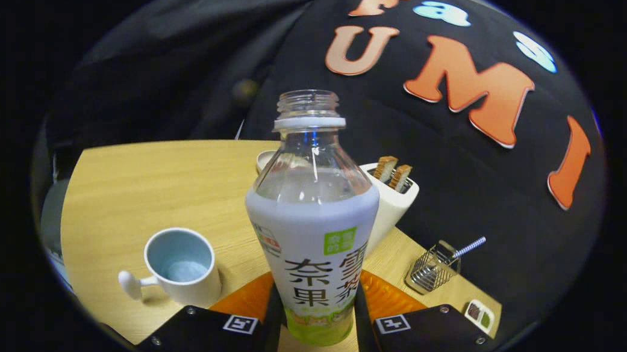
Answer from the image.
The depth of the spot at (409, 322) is 5.5 cm.
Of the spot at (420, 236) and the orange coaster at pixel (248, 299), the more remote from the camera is the spot at (420, 236).
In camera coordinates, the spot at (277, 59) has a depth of 79.4 cm.
